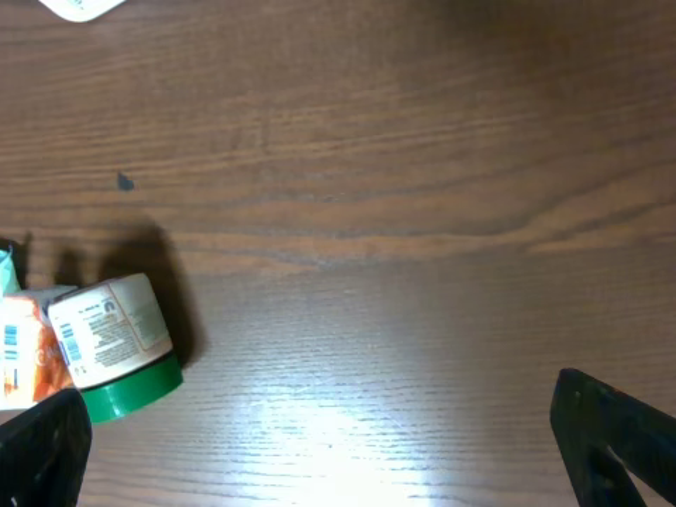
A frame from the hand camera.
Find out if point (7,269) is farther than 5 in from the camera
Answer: Yes.
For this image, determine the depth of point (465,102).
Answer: 12.0 in.
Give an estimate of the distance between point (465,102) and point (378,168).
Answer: 2.8 in.
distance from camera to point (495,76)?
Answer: 11.9 in.
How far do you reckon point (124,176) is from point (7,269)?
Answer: 4.4 in.
